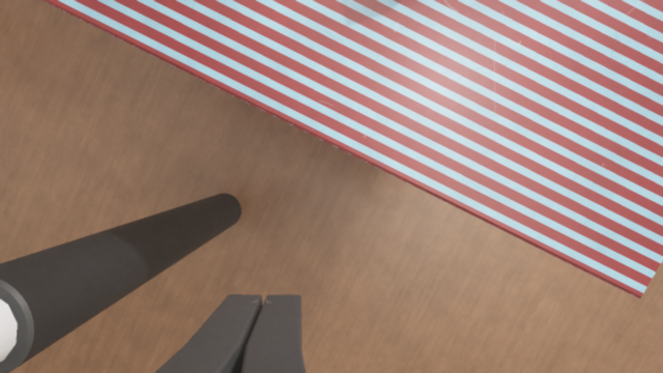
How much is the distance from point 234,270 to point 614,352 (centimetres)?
102.0
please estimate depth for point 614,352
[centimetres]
100.0
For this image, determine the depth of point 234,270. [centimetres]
100.3
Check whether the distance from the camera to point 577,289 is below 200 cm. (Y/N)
Y
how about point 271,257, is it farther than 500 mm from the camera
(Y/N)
Y
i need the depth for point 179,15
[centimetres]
31.0
